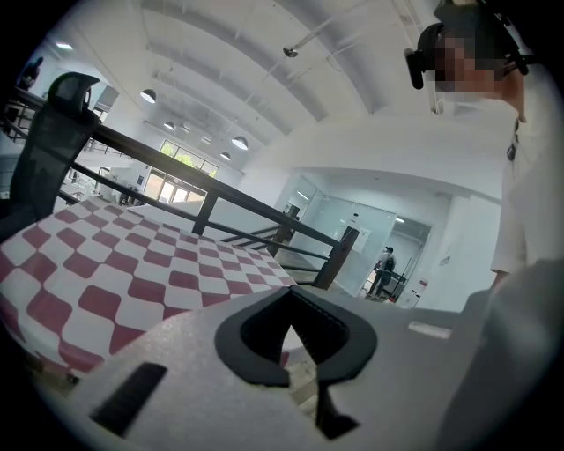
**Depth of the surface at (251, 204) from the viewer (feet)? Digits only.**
2.7

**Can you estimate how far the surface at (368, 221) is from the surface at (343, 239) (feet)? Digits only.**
8.2

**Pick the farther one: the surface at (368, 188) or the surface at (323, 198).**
surface at (323, 198)

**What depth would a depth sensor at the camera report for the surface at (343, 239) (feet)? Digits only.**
6.2

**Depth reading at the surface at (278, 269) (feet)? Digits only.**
2.5

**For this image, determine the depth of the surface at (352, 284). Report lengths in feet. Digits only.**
11.2

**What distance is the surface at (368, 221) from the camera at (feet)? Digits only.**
12.1

